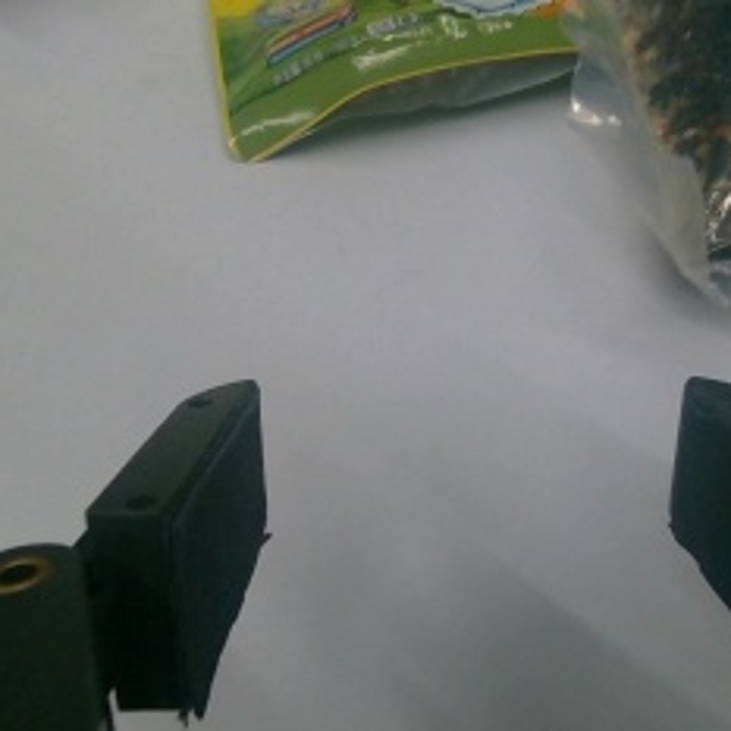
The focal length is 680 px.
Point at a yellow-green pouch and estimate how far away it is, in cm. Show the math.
Pixel: (374, 54)
Edge pixels: (218, 81), (544, 81)
Size in the image = 544 − 218 = 326 px
True size ≈ 11.4 cm
Distance = focal length × true size ÷ size in the image = 680 × 11.4 ÷ 326 = 23.8 cm
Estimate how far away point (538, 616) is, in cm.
12.5
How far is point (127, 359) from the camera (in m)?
0.173
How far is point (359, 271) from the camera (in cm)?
18.7
